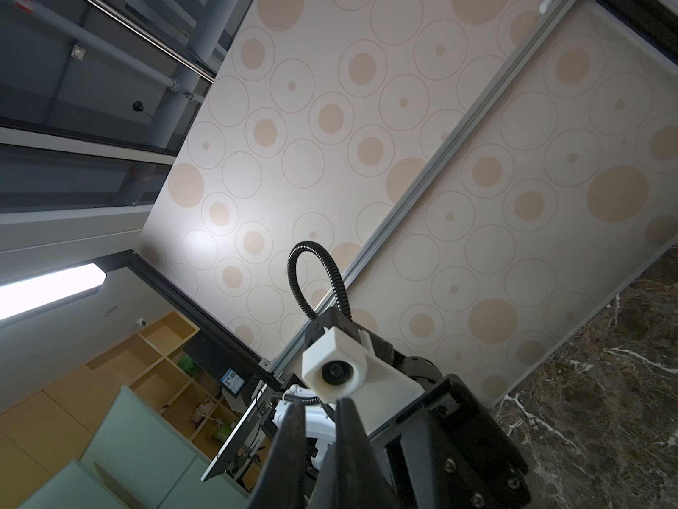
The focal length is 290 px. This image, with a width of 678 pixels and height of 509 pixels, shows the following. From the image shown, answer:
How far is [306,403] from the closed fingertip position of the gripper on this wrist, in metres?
0.350

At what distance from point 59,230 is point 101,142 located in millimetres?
666

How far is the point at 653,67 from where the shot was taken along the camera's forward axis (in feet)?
1.823

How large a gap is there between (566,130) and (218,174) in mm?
762

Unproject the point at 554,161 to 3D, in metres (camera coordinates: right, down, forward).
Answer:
(0.436, -0.178, 0.603)

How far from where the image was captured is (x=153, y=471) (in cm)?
228.4

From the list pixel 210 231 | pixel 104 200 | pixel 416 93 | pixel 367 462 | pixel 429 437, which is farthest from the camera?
pixel 104 200

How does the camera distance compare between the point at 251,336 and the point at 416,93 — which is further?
the point at 251,336

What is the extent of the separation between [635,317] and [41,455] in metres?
3.790

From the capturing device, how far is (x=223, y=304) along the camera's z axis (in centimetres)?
76.3

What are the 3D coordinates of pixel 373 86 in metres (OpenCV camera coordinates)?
(0.072, -0.340, 0.619)

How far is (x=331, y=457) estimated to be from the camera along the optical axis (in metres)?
0.170

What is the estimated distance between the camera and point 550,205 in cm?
62.0

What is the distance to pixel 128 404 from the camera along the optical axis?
2.200 meters

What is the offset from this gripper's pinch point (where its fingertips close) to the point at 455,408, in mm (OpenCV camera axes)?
(80, 41, 91)

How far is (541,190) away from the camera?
617 mm

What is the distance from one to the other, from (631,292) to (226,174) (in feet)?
2.846

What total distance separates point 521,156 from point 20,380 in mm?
3779

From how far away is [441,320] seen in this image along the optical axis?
2.277 feet

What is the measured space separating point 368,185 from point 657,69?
0.556 meters

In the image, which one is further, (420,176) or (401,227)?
(401,227)

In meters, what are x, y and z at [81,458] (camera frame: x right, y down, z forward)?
(-2.250, 1.659, 2.366)

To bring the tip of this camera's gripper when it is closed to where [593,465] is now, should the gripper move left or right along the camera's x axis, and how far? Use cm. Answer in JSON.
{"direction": "right", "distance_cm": 37.4}

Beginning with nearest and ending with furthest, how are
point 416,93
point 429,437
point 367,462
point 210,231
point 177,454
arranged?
point 367,462 < point 429,437 < point 416,93 < point 210,231 < point 177,454

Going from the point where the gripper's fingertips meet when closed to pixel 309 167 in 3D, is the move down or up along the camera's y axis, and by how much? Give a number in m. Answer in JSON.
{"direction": "up", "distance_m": 0.241}

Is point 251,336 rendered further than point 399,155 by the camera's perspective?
Yes

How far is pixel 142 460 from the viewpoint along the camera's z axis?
2276 millimetres
